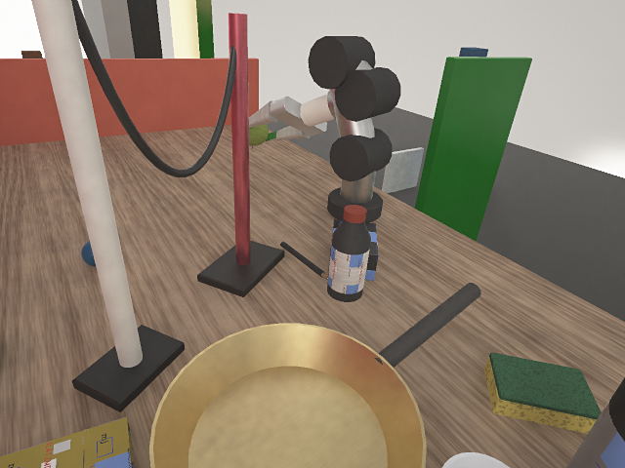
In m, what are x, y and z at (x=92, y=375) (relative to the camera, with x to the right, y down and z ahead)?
(-0.231, 0.149, 0.420)

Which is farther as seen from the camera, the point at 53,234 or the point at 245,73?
the point at 53,234

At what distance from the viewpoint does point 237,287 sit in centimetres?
56.7

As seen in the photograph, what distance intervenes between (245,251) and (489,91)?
1.53m

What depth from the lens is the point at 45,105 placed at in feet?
3.47

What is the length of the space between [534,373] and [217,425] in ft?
1.13

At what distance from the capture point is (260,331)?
0.46 m

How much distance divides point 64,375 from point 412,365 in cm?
39.3

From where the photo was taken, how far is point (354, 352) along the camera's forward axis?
0.45 m

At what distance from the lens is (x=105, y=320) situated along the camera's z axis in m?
0.51

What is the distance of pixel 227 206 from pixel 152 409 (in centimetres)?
47.8

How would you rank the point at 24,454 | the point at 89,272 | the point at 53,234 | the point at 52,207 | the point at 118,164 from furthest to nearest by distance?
the point at 118,164 → the point at 52,207 → the point at 53,234 → the point at 89,272 → the point at 24,454

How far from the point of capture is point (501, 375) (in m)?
0.44

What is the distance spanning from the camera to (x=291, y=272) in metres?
0.63

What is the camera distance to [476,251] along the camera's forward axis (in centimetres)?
72.9

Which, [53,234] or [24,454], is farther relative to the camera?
[53,234]

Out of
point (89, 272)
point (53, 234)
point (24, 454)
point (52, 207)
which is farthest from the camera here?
point (52, 207)

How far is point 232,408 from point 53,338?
9.69 inches

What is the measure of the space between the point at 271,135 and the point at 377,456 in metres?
0.74

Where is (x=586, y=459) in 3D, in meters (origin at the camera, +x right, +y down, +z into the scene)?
(0.187, 0.154, 0.273)

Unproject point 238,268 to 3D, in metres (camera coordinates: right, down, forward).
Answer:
(-0.112, 0.053, 0.606)

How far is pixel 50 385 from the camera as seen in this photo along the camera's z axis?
424mm
